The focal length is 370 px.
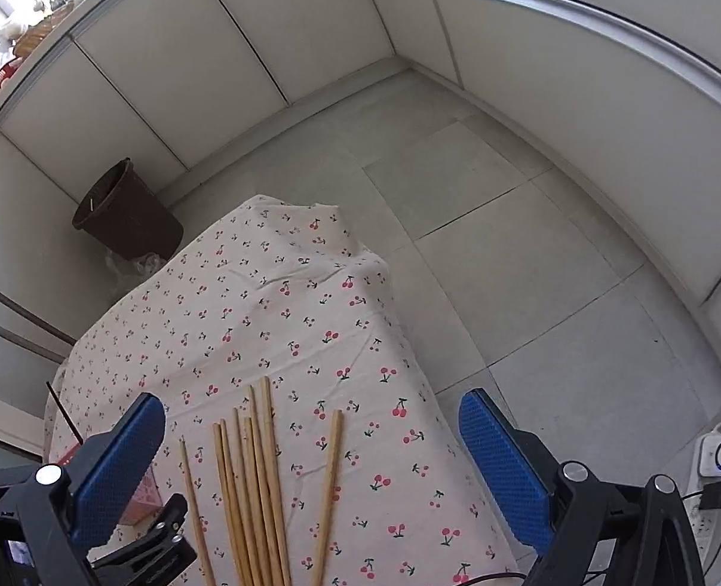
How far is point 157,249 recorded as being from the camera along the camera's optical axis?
3.207 ft

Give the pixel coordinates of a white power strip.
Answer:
(703, 527)

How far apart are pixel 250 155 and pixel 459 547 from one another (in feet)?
4.06

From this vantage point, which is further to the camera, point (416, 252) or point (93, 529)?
point (416, 252)

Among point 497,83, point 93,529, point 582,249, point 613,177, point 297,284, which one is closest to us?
point 93,529

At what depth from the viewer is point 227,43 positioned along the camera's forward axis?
83.8cm

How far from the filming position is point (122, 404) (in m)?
0.42

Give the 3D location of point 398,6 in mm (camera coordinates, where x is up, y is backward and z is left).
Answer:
(777, -781, -134)

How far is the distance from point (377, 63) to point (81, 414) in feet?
4.11

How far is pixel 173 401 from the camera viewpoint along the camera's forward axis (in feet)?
1.29

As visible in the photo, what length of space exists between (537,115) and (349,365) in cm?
59.9

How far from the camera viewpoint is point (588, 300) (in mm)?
543

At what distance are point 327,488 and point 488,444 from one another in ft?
0.78

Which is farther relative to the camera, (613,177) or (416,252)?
(416,252)

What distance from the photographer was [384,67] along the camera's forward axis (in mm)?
1078

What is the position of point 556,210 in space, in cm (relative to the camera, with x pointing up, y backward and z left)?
(16.2, -65.1, -39.6)

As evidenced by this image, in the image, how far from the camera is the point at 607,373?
47.4 centimetres

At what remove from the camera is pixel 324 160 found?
3.265ft
